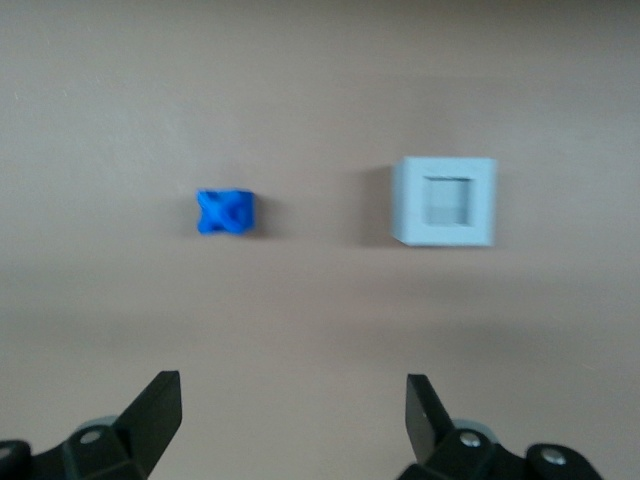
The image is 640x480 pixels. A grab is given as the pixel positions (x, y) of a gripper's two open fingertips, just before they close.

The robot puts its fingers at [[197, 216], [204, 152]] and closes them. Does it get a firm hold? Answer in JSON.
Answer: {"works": false, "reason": "slips"}

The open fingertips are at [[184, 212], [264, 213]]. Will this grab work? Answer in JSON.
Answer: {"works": true}

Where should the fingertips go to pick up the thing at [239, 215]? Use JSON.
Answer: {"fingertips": [[202, 176], [246, 247]]}

